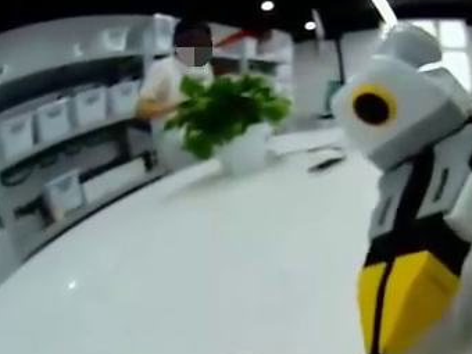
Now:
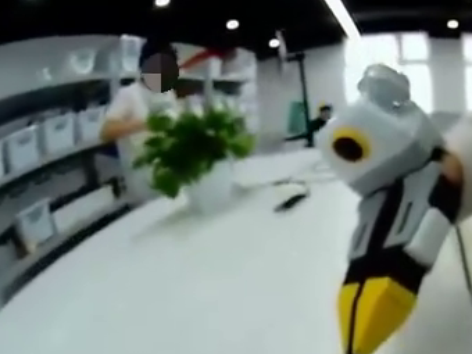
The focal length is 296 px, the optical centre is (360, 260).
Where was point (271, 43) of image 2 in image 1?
[307, 26]
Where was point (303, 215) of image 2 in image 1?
[339, 176]
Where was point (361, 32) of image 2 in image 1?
[398, 17]
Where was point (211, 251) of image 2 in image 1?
[240, 206]
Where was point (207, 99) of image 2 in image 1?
[242, 74]
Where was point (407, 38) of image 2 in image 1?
[445, 24]
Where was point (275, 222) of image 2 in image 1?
[310, 183]
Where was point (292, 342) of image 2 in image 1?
[320, 284]
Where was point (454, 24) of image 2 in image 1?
out of view
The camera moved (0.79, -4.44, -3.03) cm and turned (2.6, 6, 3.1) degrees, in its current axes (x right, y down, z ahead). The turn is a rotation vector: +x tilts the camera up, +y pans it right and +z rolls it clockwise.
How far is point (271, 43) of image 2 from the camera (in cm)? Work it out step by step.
Match in image 1: (307, 26)
Lens distortion: too large to triangulate
Depth by eye ~ 397.8 cm
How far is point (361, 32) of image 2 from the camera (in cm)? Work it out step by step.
Match in image 1: (398, 17)
Lens distortion: too large to triangulate
Depth by eye ~ 402.7 cm
